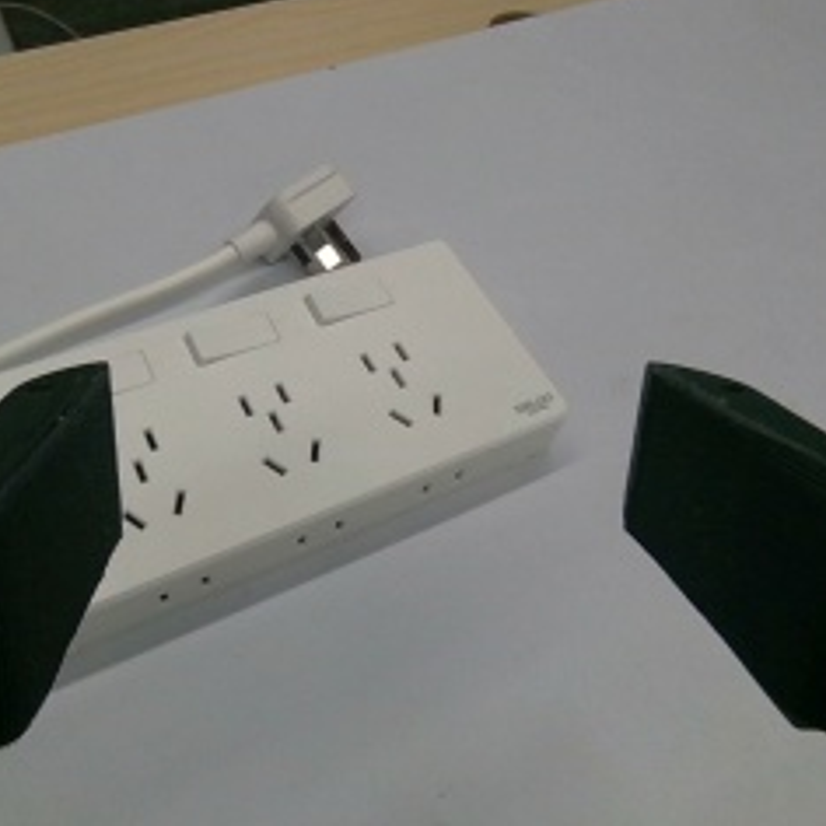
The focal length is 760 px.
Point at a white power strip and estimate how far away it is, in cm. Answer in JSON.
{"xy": [323, 400], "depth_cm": 24.3}
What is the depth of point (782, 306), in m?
0.314
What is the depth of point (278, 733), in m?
0.211
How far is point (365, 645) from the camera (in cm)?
22.6
